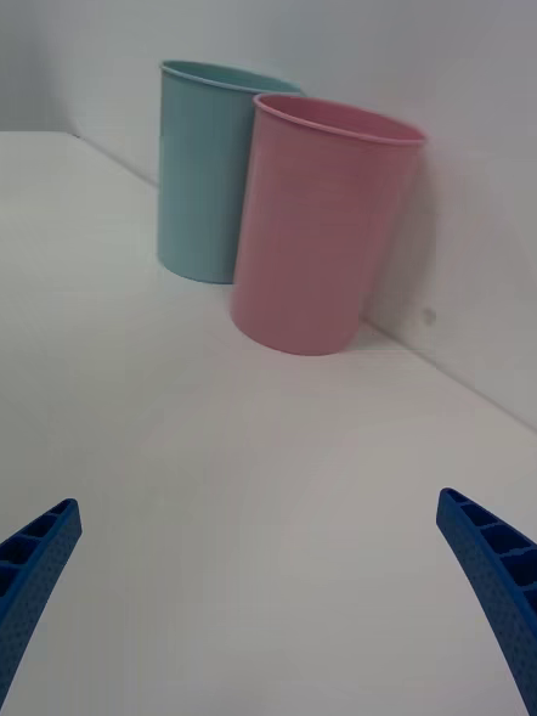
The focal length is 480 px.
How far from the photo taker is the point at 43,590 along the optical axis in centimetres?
11.1

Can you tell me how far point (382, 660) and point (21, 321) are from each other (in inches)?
16.81

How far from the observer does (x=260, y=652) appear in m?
0.27

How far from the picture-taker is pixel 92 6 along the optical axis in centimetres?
83.1

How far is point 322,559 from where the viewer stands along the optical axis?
32.2cm

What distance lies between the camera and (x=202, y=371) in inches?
18.15

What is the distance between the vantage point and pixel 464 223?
47.7 cm

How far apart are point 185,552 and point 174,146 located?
0.42m

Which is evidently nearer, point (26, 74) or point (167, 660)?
point (167, 660)

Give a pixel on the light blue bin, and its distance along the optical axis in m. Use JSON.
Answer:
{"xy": [201, 176], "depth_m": 0.524}

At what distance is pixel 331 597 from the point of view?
0.30 metres

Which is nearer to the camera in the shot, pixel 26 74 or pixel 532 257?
pixel 532 257

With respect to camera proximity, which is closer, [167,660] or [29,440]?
[167,660]

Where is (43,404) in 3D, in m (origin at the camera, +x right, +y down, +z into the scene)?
(-0.186, 0.038, 0.387)

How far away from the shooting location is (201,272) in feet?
1.94

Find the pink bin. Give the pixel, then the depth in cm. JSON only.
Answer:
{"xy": [317, 225], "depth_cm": 43.4}

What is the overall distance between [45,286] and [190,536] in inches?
13.85

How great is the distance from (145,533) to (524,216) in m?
0.42

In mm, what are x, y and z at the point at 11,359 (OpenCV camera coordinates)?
(-231, 1, 422)
